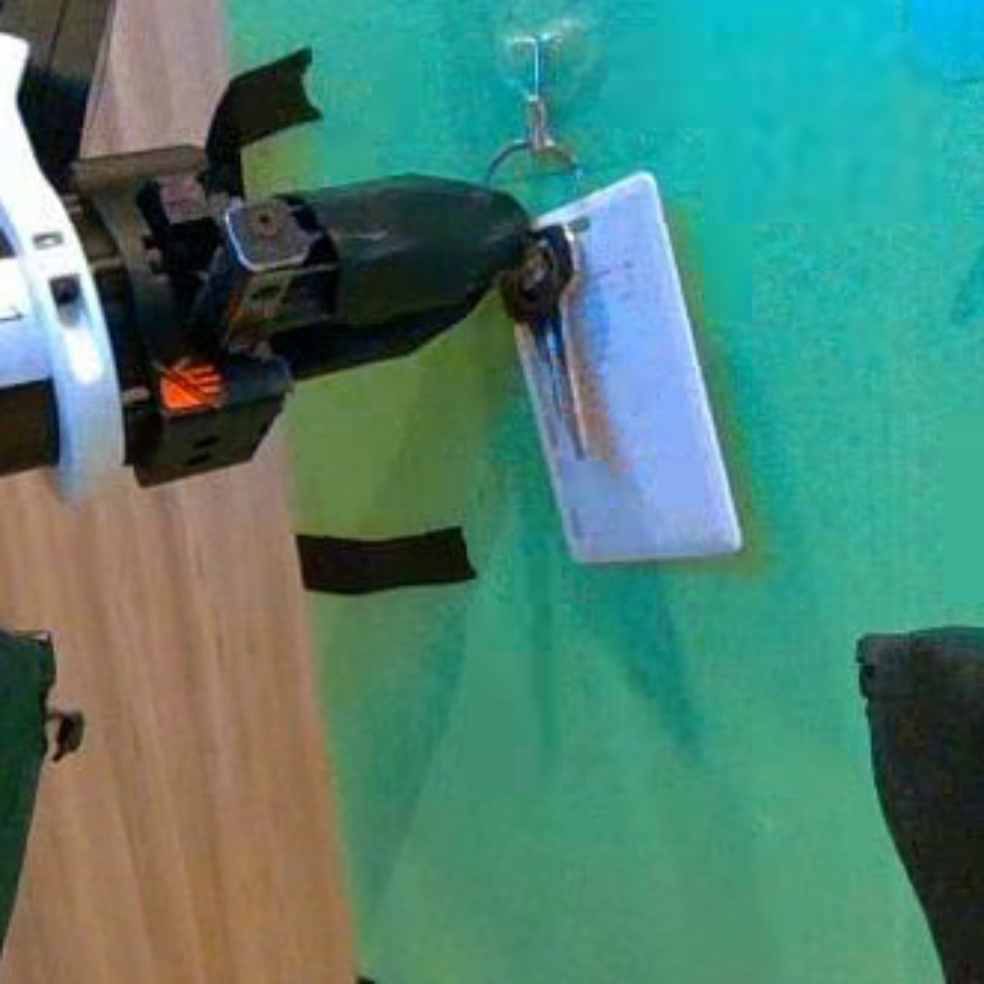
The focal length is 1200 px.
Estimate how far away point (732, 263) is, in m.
0.255
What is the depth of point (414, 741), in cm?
34.9
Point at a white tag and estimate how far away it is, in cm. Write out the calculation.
Location: (646, 497)
Opposite edges: (573, 207), (658, 560)
Apparent span = √((658 - 573)² + (560 - 207)²) = 363 px
Real span ≈ 8.3 cm
Depth = focal length × real span / apparent span = 1200 × 8.3 / 363 = 27.4 cm
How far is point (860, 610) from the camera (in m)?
0.256
